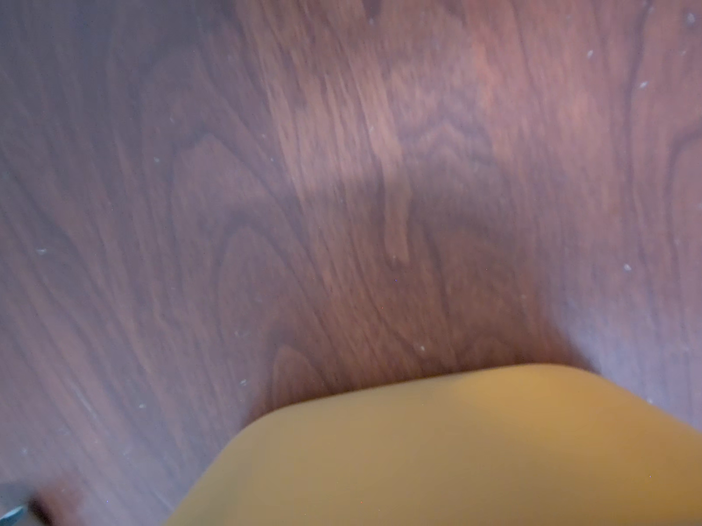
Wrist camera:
(1) Report the depth value at the spot at (x=138, y=89). I need it in cm. Just the number.
Solution: 9.3
(2) Checking: how far is the spot at (x=524, y=289) from my camera right now? I need it in cm. Just the number.
Solution: 8.9
(3) Could you check which is nearer to the camera, the spot at (x=151, y=416) or the spot at (x=645, y=77)?
Solution: spot at (x=645, y=77)
(4) Give me the direct distance from the spot at (x=363, y=373) to the spot at (x=645, y=77). I need it in cm. Just the number.
Solution: 11.7
(5) the depth at the spot at (x=168, y=143)? I need it in cm. Just the number.
Solution: 9.4
